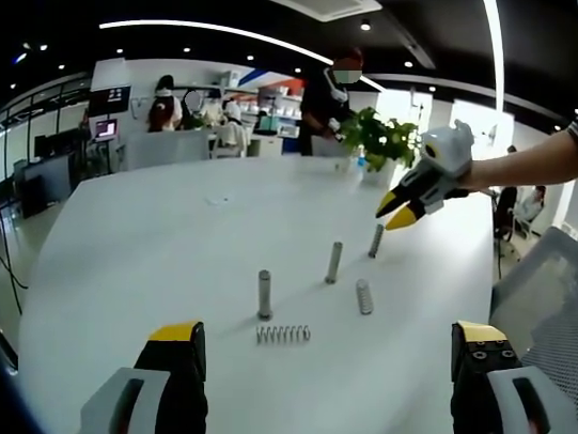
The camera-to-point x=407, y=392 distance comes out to 0.4 feet.
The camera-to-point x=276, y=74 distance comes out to 15.2 feet.
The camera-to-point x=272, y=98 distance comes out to 12.4 feet.
